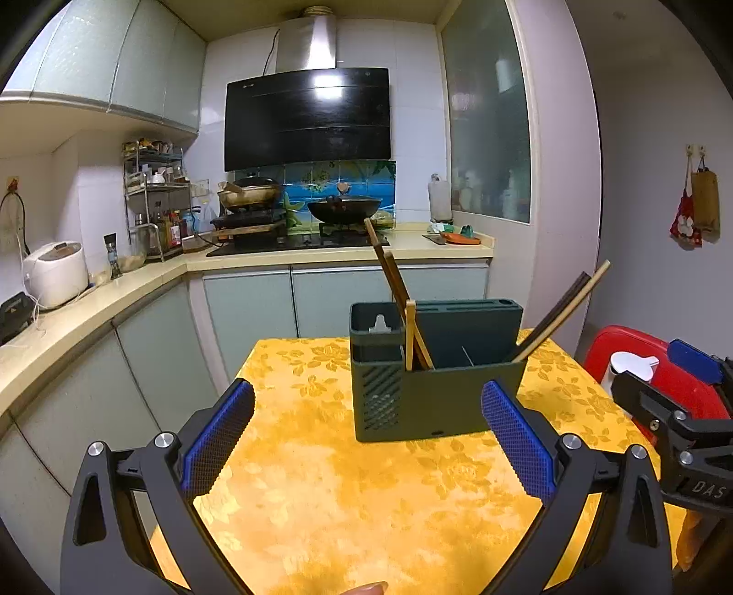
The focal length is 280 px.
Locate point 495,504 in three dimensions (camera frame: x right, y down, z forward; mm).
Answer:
(138, 214, 221)

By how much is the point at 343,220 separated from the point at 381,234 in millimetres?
255

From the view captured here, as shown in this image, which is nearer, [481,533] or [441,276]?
[481,533]

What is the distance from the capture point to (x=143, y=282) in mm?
696

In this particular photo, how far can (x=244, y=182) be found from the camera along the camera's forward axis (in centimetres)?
104.6

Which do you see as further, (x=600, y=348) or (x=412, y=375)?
(x=600, y=348)

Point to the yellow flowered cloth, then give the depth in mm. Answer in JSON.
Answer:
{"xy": [347, 485], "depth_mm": 266}

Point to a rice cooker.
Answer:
(55, 274)

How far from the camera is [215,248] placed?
117.9 cm

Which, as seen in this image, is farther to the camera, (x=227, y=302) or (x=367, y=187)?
(x=367, y=187)

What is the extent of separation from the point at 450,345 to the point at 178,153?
1650 mm

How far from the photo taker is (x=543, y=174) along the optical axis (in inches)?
24.97

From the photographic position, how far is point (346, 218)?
3.657 feet

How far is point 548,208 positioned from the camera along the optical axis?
26.43 inches

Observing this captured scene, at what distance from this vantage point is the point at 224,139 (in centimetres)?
122.4

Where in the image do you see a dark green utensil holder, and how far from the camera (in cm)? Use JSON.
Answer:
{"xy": [435, 371], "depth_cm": 28.5}

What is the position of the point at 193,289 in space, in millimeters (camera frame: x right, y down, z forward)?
(-682, -60, 968)

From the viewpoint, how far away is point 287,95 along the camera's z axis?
1070 mm

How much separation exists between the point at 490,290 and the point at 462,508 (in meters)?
0.923

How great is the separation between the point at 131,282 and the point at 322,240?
77.1 centimetres

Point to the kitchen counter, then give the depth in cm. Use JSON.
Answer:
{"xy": [137, 288], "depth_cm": 63.9}
